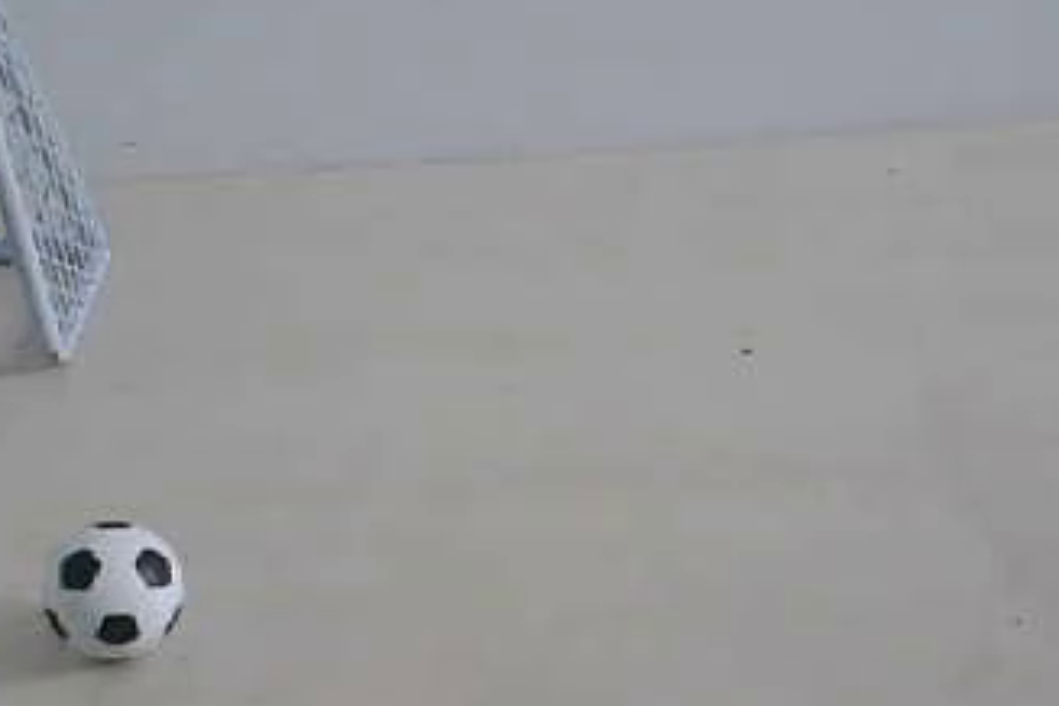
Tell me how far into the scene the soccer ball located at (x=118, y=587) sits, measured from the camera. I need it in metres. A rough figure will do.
0.40 metres
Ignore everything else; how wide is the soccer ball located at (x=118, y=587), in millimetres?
34 millimetres
